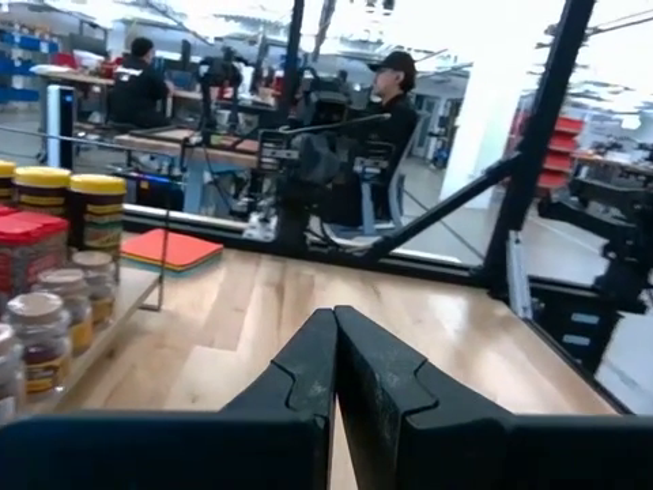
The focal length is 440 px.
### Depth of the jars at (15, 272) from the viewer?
31.1 cm

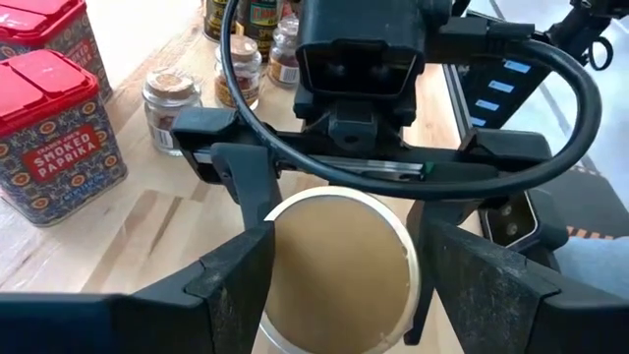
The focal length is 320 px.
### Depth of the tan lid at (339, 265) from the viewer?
10.8 cm

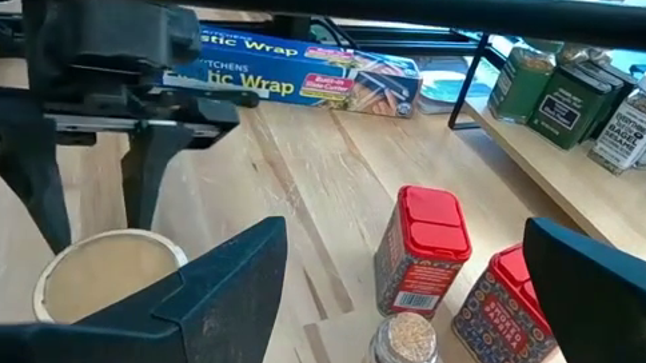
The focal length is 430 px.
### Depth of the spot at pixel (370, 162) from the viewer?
46.9 cm

